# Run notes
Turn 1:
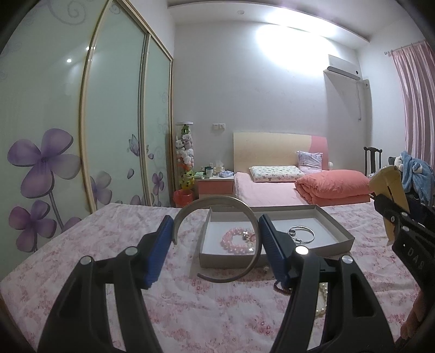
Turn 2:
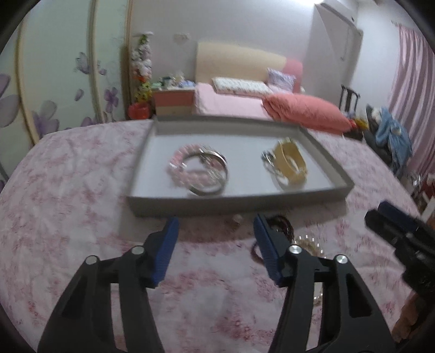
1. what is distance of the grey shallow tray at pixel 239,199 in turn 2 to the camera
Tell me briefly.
Looks like 17 cm.
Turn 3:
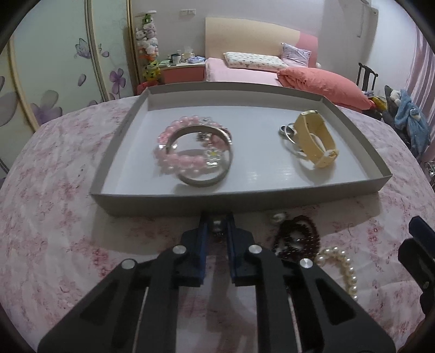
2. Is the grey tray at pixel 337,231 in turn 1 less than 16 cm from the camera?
No.
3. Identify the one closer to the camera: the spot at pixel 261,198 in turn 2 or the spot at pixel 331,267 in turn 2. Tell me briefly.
The spot at pixel 331,267 in turn 2, I think.
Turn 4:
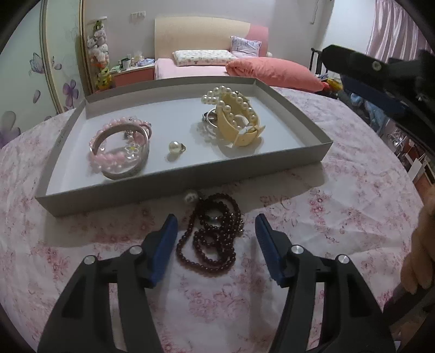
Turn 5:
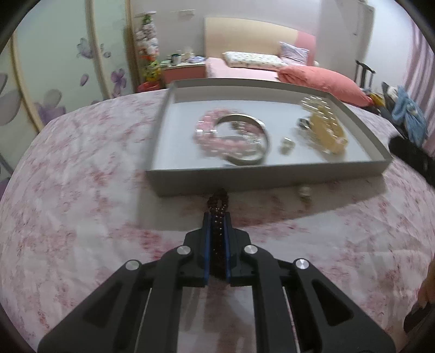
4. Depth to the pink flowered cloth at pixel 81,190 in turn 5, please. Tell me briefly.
About 14 cm from the camera.
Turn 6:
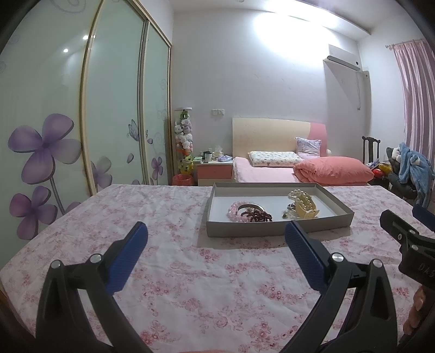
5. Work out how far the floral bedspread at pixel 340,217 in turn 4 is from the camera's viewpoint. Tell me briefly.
Roughly 14 cm from the viewpoint.
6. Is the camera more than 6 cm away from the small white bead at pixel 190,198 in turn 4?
Yes.
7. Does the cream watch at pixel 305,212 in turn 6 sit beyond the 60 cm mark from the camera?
No.
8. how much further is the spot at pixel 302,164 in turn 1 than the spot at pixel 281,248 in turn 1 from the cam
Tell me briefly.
203 cm, approximately.
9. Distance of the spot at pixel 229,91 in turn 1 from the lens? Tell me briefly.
213 cm.
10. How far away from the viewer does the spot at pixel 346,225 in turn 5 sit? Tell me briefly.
12 cm from the camera.
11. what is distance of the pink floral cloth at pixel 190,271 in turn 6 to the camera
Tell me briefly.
Close to 21 cm.
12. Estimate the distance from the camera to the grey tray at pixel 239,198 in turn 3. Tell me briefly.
It's about 11 cm away.
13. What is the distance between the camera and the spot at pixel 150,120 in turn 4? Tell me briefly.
Close to 21 cm.
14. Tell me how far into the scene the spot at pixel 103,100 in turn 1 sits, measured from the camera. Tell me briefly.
Its depth is about 87 cm.
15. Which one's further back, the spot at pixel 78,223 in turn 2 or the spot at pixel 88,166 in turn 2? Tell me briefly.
The spot at pixel 88,166 in turn 2.
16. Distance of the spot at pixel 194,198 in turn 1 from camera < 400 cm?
Yes.
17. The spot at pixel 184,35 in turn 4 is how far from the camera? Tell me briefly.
Its depth is about 136 cm.
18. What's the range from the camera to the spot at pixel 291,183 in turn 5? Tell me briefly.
That's 14 cm.
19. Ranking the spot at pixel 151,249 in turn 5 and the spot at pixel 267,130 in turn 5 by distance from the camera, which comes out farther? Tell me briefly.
The spot at pixel 267,130 in turn 5, by depth.
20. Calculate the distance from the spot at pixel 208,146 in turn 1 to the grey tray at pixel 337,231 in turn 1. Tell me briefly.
Just about 211 cm.
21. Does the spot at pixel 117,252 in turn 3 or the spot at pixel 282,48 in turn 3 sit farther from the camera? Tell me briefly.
It would be the spot at pixel 282,48 in turn 3.
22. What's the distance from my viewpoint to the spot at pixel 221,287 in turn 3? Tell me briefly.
10 cm or so.
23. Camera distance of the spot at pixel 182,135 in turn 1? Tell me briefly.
212 cm.
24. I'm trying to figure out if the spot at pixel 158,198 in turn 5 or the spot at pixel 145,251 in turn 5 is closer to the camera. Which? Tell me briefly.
The spot at pixel 145,251 in turn 5 sits closer.
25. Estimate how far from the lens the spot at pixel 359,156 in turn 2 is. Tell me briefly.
Its depth is about 37 cm.
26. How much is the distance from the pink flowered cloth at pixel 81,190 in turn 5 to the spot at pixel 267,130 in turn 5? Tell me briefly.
That's roughly 24 cm.
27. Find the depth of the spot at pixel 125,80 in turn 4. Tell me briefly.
It's roughly 134 cm from the lens.
